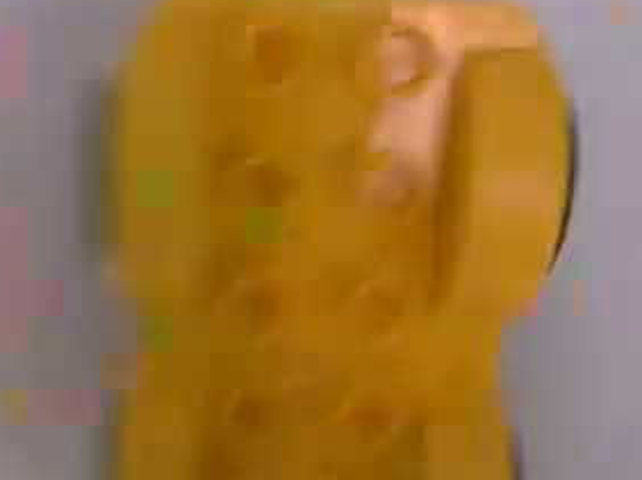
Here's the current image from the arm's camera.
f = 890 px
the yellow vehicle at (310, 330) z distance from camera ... 117 millimeters
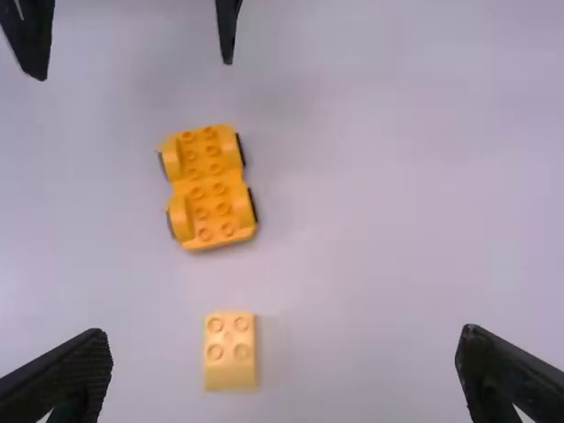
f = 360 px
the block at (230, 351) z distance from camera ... 219 millimeters
